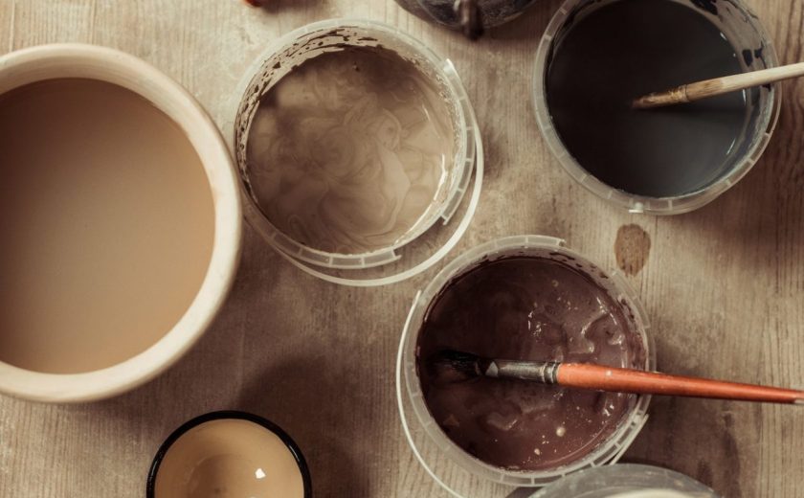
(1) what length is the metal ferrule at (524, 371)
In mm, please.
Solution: around 35 mm
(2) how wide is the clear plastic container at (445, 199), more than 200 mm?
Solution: nope
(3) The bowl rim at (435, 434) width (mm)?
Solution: around 117 mm
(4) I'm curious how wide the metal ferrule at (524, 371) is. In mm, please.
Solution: around 9 mm
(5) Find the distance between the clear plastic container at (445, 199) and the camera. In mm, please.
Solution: around 645 mm
